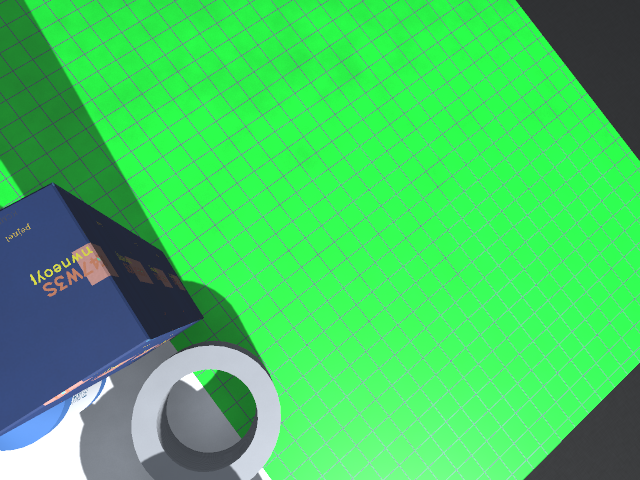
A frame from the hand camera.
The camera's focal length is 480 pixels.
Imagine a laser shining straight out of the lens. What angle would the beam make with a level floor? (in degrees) 78 deg.
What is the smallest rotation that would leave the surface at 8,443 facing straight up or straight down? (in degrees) 54 deg.
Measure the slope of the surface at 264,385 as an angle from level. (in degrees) 0 deg.
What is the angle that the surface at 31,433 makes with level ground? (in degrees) 54 deg.
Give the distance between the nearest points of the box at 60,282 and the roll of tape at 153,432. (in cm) 1.3 centimeters.
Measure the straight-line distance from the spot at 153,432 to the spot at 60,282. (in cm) 22.9 centimeters.
